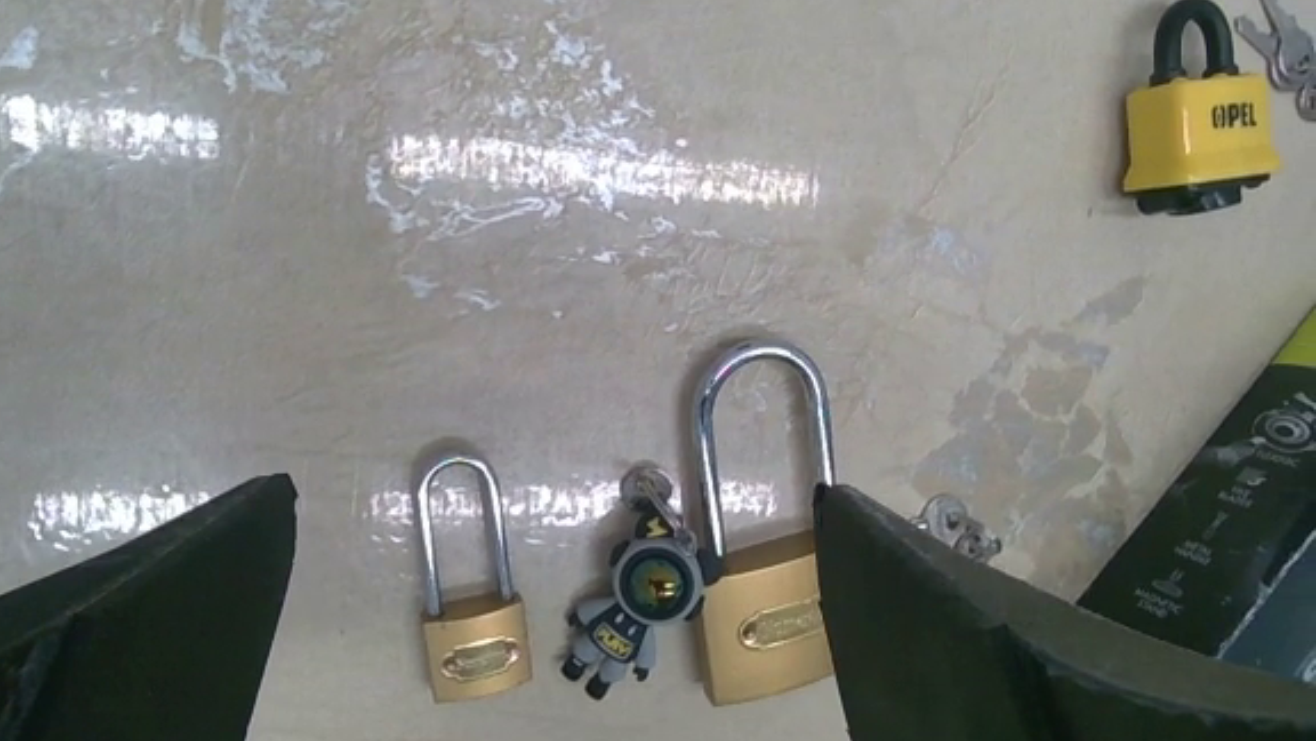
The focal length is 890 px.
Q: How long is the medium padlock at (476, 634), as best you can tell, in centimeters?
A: 7.3 cm
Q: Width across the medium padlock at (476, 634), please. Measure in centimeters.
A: 2.4 cm
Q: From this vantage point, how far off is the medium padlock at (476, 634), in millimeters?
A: 256 mm
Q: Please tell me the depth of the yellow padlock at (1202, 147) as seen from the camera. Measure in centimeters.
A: 28.5 cm
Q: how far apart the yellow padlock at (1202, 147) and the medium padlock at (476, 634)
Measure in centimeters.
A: 27.5 cm
